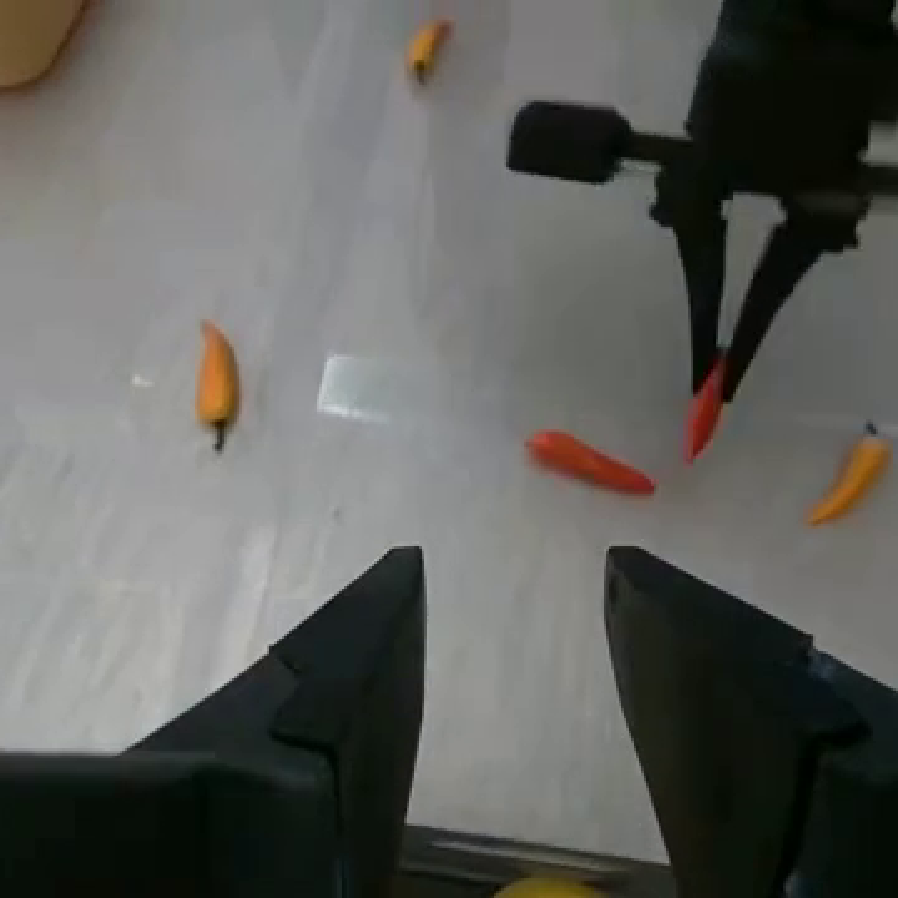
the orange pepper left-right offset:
right: 16.8 centimetres
